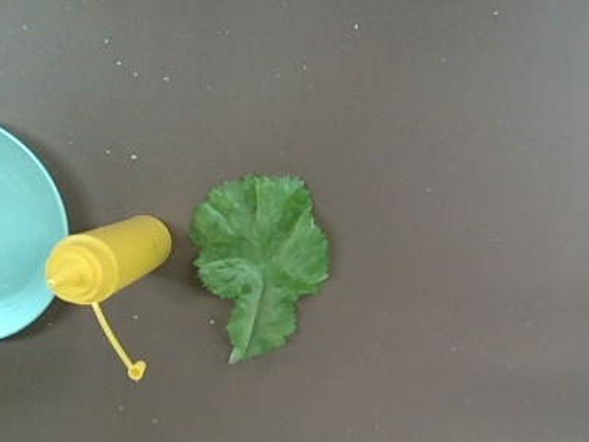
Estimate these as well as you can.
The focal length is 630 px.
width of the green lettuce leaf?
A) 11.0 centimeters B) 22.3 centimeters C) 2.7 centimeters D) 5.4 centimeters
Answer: A
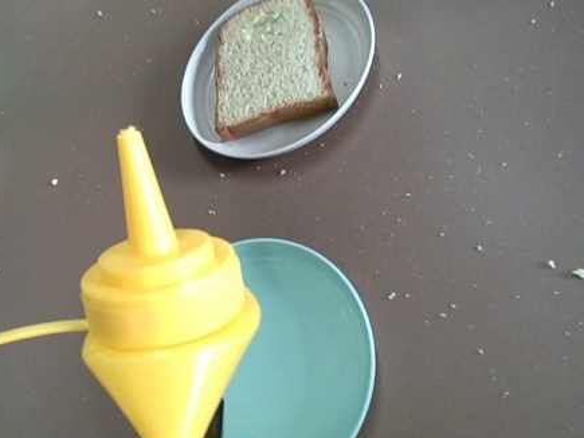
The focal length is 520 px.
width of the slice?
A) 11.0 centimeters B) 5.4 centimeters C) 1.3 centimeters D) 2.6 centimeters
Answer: A
